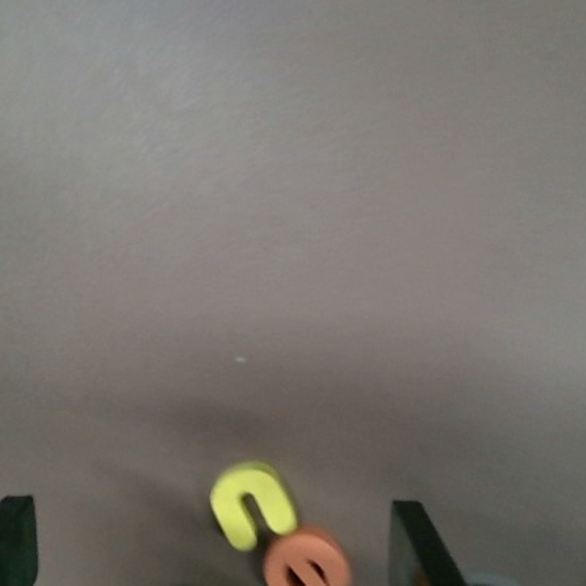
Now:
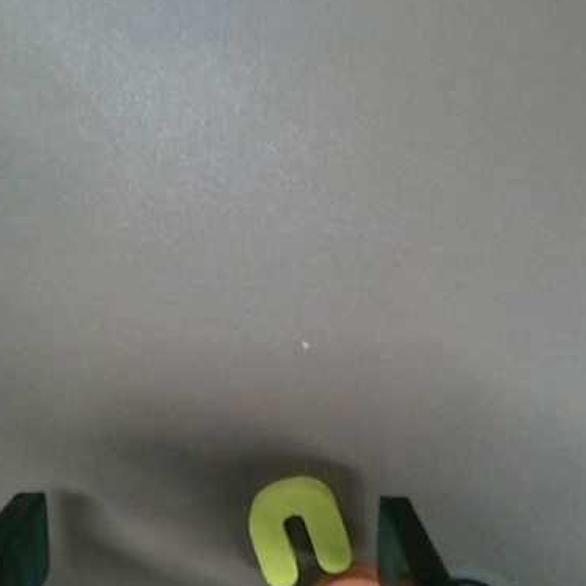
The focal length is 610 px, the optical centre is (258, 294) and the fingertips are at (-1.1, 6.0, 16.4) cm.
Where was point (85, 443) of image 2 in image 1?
[78, 454]
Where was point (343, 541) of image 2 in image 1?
[288, 508]
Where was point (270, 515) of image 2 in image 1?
[227, 493]
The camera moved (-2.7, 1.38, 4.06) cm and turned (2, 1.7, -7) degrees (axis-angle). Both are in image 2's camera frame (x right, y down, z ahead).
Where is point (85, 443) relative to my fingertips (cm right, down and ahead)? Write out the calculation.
Same point in image 1: (78, 454)
Lens distortion: small
Corrected for the turn = (78, 454) rotated by (-2, -1.7, 7) degrees = (37, 454)
Shift in x = 37 - 85 = -48 px
Pixels from centre = 37 - 258 = -221 px
Depth = (focal length * move right - pixels from centre * move ahead) / shift = (610 * (-2.7) - (-221) * 4.06) / (-48) = (-1647 - (-897.26)) / (-48) = -749.74 / (-48) = 15.6 cm
Right of the camera = (x - centre x) * depth / focal length = (85 - 258) * 15.6 / 610 = -4.4 cm
Down from the camera = (y - centre y) * depth / focal length = (443 - 294) * 15.6 / 610 = 3.8 cm
Offset = (right, down, depth) - fingertips = (-4.4, 3.8, 15.6) - (-1.1, 6.0, 16.4) = (-3.3, -2.2, -0.8) cm
If I closed now, would that point be between the fingertips? no
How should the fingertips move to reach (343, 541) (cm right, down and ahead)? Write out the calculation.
Same point in image 1: (288, 508)
Lens distortion: small
Corrected for the turn = (288, 508) rotated by (-2, -1.7, 7) degrees = (242, 533)
Shift in x = 242 - 343 = -101 px
Pixels from centre = 242 - 258 = -16 px
Depth = (focal length * move right - pixels from centre * move ahead) / shift = (610 * (-2.7) - (-16) * 4.06) / (-101) = (-1647 - (-64.96)) / (-101) = -1582.04 / (-101) = 15.7 cm
Right of the camera = (x - centre x) * depth / focal length = (343 - 258) * 15.7 / 610 = 2.2 cm
Down from the camera = (y - centre y) * depth / focal length = (541 - 294) * 15.7 / 610 = 6.4 cm
Offset = (right, down, depth) - fingertips = (2.2, 6.4, 15.7) - (-1.1, 6.0, 16.4) = (3.3, 0.4, -0.7) cm
If I closed now, would that point be between the fingertips? maybe
